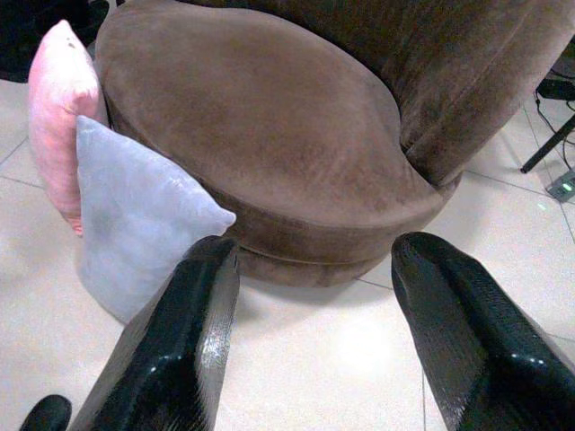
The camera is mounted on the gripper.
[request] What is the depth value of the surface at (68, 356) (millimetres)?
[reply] 700 mm.
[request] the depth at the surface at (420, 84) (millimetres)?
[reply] 659 mm.
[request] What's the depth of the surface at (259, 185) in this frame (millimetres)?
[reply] 563 mm.
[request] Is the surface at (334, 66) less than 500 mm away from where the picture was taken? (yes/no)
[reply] No.
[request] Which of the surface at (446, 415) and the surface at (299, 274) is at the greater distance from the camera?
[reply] The surface at (299, 274).
